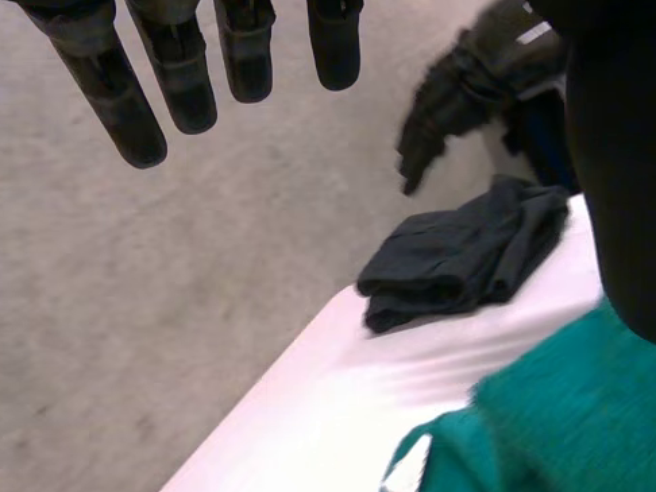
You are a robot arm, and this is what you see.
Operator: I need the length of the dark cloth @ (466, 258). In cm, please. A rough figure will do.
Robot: At its longest, the dark cloth @ (466, 258) measures roughly 25 centimeters.
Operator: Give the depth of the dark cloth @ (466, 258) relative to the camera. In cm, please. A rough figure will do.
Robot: The range from the camera to the dark cloth @ (466, 258) is 56 centimeters.
